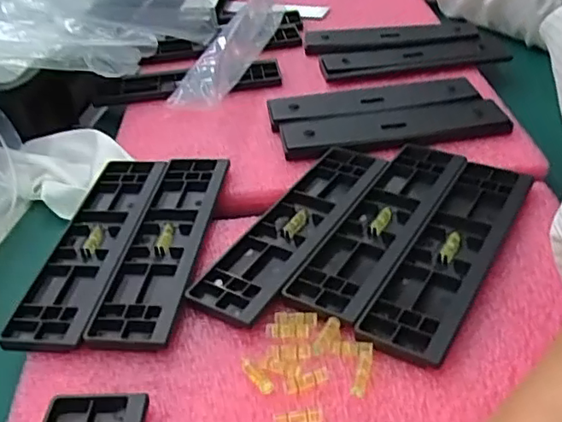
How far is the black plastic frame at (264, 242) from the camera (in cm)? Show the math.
Edge pixels: (212, 313), (370, 155)
Actual size ≈ 13.0 cm
Size in the image = √((370 - 212)² + (313 - 155)²) = 223 px
Focal length ≈ 600 px
Distance from the camera = focal length · actual size / size in the image = 600 · 13.0 / 223 = 35.0 cm
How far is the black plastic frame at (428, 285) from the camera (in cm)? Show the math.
Edge pixels: (492, 166), (392, 355)
Actual size ≈ 11.5 cm
Size in the image = √((492 - 392)² + (355 - 166)²) = 214 px
Distance from the camera = focal length · actual size / size in the image = 600 · 11.5 / 214 = 32.2 cm
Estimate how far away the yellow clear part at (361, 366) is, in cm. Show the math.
Edge pixels: (367, 342), (359, 397)
Actual size ≈ 2.5 cm
Size in the image = √((367 - 359)² + (397 - 342)²) = 56 px
Distance from the camera = focal length · actual size / size in the image = 600 · 2.5 / 56 = 26.8 cm
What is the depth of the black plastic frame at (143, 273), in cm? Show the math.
Edge pixels: (213, 159), (119, 348)
Actual size ≈ 12.2 cm
Size in the image = √((213 - 119)² + (348 - 159)²) = 211 px
Distance from the camera = focal length · actual size / size in the image = 600 · 12.2 / 211 = 34.7 cm
